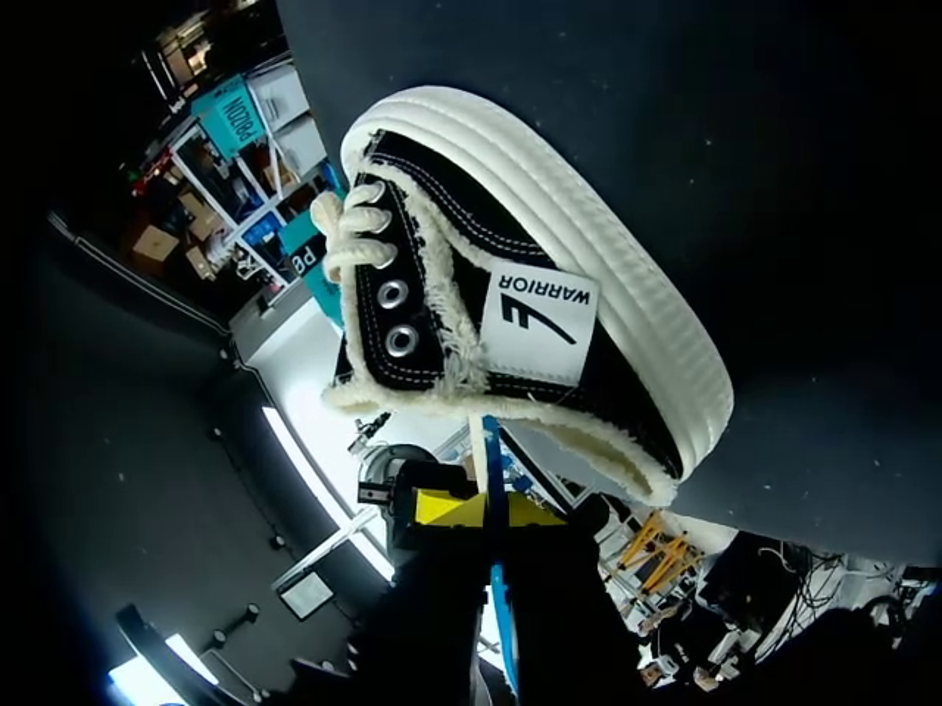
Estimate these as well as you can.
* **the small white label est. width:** 3.4 centimeters
